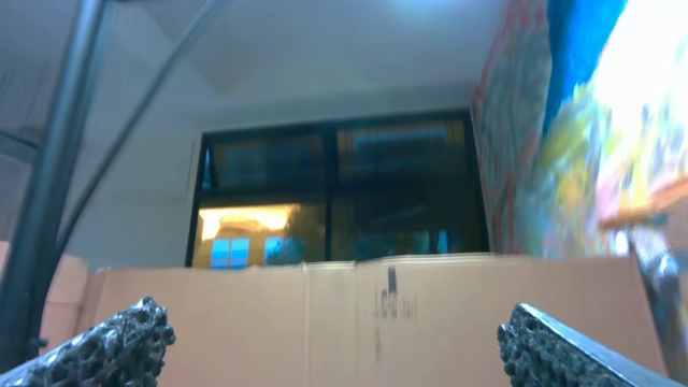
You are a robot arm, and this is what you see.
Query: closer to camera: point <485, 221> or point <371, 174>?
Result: Should be point <485, 221>.
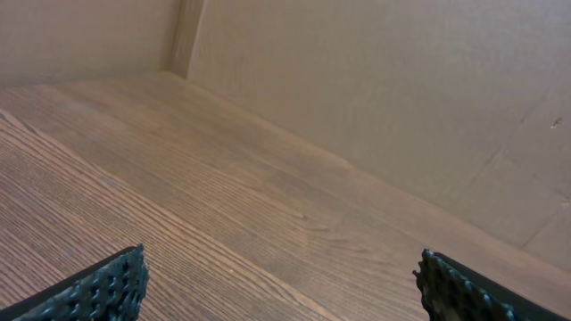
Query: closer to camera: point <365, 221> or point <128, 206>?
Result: Should be point <128, 206>.
